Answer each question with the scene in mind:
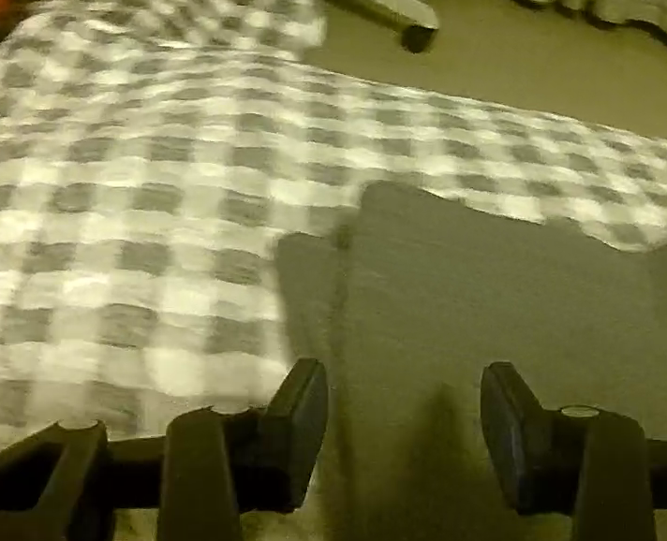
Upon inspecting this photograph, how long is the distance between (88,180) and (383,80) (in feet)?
3.55

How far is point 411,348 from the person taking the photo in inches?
8.03

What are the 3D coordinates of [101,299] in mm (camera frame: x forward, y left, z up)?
(217, 75, -10)

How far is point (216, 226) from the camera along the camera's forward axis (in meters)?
0.25

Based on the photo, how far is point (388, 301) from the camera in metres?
0.21

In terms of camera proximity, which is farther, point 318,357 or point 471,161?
point 471,161

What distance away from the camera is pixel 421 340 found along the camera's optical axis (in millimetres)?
206

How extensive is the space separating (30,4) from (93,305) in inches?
11.50

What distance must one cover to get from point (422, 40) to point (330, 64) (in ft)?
0.73

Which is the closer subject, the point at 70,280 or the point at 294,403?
the point at 294,403

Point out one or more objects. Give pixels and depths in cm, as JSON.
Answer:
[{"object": "checked bedspread", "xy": [71, 222], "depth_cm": 24.1}, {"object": "grey garment", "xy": [585, 306], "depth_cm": 22.9}]

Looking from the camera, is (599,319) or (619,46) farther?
(619,46)

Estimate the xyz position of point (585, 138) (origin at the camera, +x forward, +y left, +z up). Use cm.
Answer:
(37.4, -14.3, 7.5)

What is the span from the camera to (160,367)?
0.20m

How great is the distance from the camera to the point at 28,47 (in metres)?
0.35

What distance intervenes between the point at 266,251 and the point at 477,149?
137 millimetres

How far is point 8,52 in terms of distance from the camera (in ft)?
1.11

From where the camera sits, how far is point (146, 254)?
23.6 centimetres
